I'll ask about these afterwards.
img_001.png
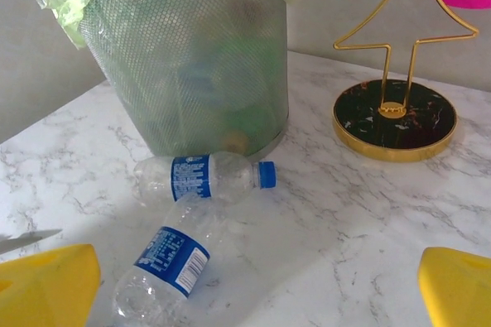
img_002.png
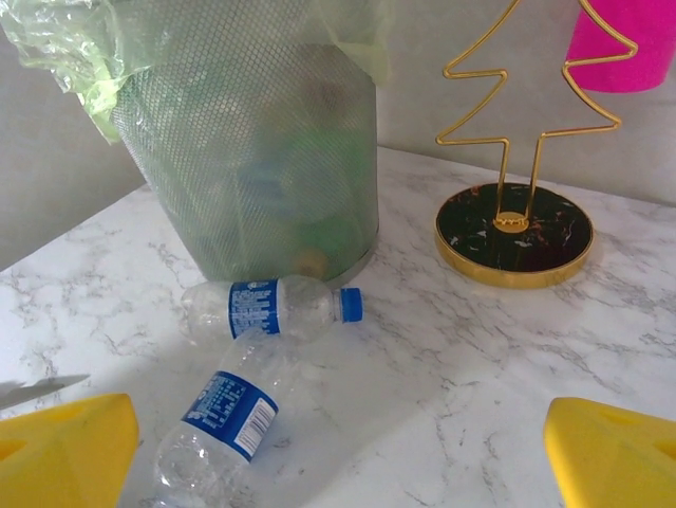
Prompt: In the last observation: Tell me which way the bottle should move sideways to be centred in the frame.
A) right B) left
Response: A

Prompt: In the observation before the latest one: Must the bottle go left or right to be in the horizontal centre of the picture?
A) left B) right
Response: B

